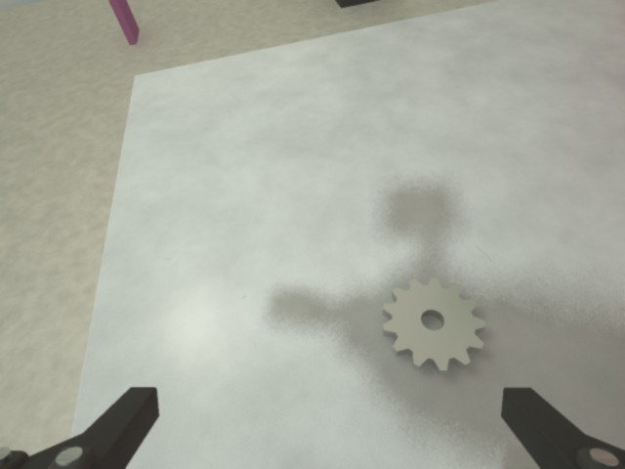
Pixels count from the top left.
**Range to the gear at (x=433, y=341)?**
Looks like 21.5 centimeters.

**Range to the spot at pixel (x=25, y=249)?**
Looks like 147.2 centimeters.

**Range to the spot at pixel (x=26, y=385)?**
Looks like 111.3 centimeters.

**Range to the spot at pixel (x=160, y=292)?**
Looks like 26.6 centimeters.

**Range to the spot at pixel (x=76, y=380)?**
Looks like 110.7 centimeters.

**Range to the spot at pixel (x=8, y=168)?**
Looks like 183.7 centimeters.

